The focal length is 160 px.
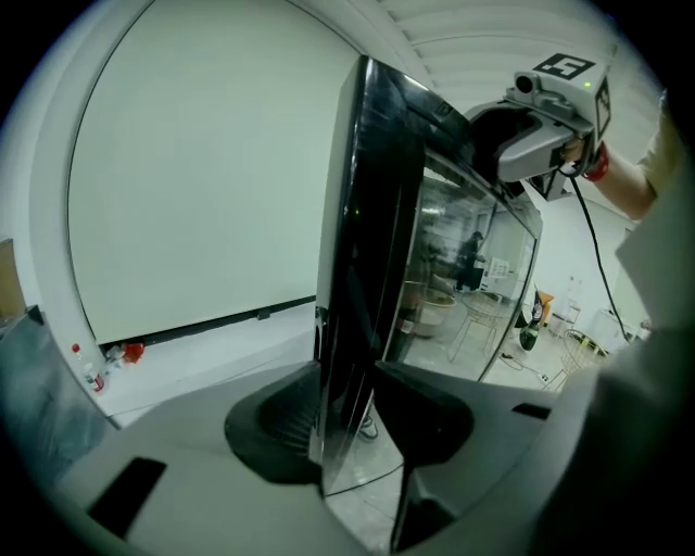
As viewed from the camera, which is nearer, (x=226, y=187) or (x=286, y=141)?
(x=226, y=187)

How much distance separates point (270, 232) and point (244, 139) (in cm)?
47.2

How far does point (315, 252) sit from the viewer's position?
1057 mm

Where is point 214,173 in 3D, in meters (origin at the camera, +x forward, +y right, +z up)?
(0.503, -0.550, 0.444)

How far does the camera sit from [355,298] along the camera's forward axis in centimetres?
8.5

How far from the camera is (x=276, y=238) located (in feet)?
2.71

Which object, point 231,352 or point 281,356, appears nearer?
point 231,352

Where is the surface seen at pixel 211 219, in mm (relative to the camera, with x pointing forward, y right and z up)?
(561, -576, 254)

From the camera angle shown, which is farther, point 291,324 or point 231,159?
point 291,324

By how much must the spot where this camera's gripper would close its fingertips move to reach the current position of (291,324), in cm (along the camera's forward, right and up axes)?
(85.1, -34.4, -22.3)

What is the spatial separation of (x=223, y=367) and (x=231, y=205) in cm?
74.1

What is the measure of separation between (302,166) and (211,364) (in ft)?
3.64

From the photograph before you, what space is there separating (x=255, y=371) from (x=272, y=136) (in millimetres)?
1187

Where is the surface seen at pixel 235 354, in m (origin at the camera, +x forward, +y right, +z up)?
(0.671, -0.543, -0.369)

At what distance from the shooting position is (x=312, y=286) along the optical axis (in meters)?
1.13

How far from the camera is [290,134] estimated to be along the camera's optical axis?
670 millimetres

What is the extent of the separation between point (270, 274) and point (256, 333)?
34.3 centimetres

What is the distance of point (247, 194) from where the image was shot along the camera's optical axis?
0.64 m

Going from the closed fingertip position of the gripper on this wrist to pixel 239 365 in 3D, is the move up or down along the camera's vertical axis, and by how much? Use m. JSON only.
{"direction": "down", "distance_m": 0.361}

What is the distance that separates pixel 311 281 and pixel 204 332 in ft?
2.36

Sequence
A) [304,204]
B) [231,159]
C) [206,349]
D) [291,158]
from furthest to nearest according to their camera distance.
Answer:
[304,204]
[291,158]
[206,349]
[231,159]

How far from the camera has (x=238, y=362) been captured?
65.3cm

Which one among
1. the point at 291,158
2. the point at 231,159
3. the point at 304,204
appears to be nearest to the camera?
the point at 231,159

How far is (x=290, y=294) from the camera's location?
1008 mm

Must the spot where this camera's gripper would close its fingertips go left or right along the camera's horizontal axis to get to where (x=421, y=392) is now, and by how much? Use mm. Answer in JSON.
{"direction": "right", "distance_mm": 23}

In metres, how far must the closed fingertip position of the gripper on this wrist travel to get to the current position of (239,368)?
0.84

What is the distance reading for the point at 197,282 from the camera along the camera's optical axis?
0.58m
